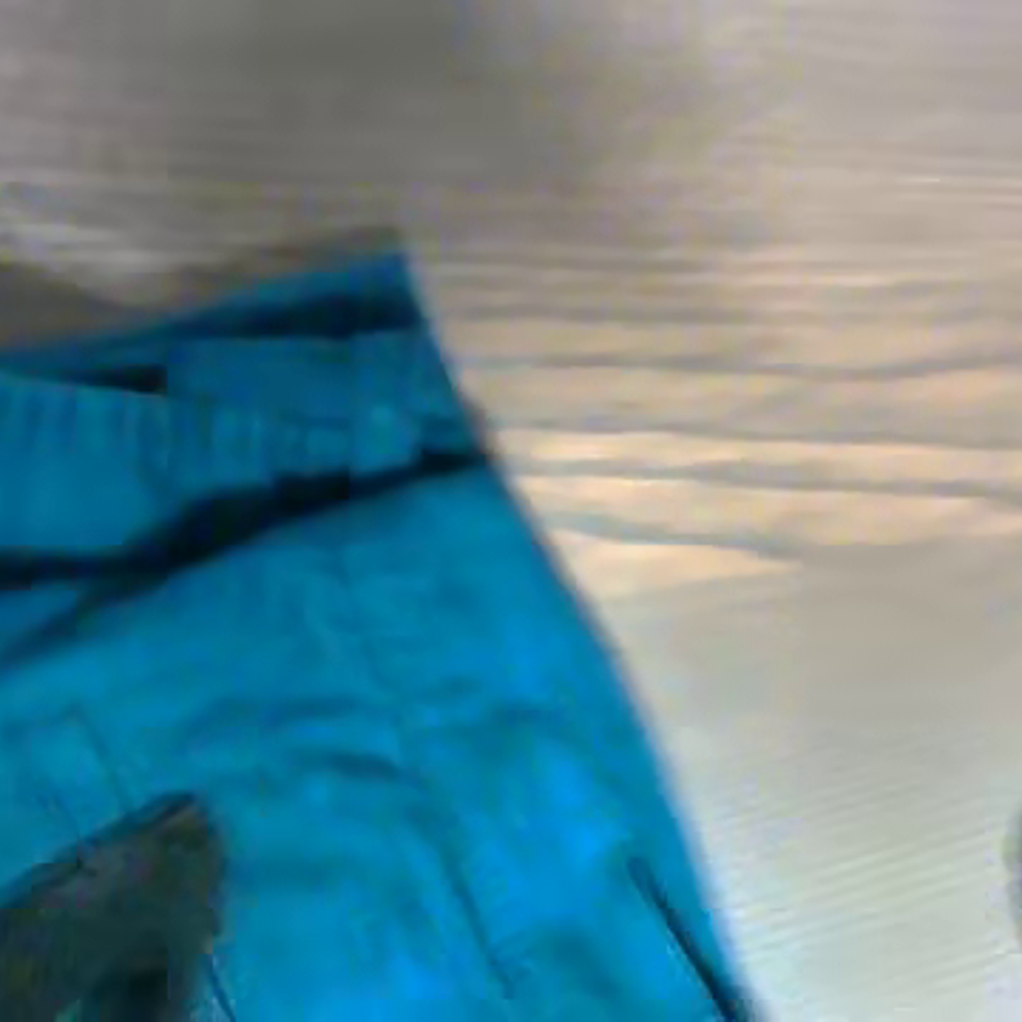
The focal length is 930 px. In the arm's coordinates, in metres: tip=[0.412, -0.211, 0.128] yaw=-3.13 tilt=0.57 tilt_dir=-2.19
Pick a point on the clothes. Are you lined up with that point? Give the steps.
Clothes: at (143, 654)
Going straight down, the gripper lands at: (425, 649)
Gap right in the picture: about -0.061 m
Gap up in the picture: about 0.002 m
Picture right, in the arm's axes = (cos(yaw), sin(yaw)) = (cos(-3.13), sin(-3.13)) = (-1.000, -0.012)
Picture up, in the arm's axes = (-sin(yaw), cos(yaw)) = (0.012, -1.000)
Move = gap right * picture right + gap up * picture up = -0.061 * (-1.000, -0.012) + 0.002 * (0.012, -1.000) = (0.061, -0.001) m
New position = tip + move = (0.412, -0.211) + (0.061, -0.001) = (0.473, -0.212) m
Length of the move = sqrt(0.061^2 + (-0.001)^2) = 0.061 m
Lined up (within 0.02 m)? 0.061 >= 0.02, so no
